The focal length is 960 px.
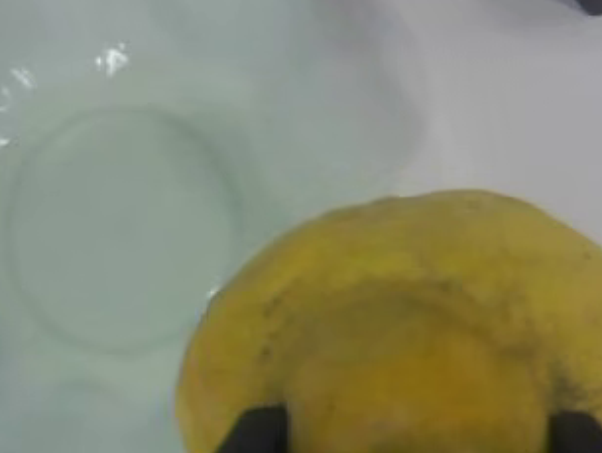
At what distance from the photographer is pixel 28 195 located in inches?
14.92

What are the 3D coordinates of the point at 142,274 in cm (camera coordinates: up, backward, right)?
(-1.8, -36.5, -5.8)

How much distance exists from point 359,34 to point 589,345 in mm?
239

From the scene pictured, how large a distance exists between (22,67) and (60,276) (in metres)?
0.08

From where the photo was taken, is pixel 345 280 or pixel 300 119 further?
pixel 300 119

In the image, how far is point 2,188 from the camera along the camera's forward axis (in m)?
0.38

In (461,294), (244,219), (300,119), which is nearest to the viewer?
(461,294)

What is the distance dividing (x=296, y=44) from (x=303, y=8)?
0.01m

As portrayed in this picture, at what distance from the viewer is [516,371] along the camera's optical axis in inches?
4.39

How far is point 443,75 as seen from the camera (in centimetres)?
33.9

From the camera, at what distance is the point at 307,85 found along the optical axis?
313 millimetres

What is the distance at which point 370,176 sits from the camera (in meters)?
0.30

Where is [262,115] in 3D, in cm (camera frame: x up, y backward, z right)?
(3.9, -34.2, -1.3)

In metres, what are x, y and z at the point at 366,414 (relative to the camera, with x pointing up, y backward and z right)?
(-0.020, -0.101, 0.007)

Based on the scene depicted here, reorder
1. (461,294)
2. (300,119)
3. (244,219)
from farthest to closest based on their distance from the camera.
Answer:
(244,219) → (300,119) → (461,294)

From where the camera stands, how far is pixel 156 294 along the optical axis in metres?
0.36

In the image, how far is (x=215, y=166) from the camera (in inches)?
14.13

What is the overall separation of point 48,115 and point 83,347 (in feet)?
0.29

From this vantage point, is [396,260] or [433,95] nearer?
[396,260]

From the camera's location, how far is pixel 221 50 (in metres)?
0.34

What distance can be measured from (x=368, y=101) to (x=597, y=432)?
22.3 centimetres

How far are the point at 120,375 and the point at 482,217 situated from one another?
25.3 cm

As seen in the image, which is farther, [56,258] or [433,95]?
[56,258]
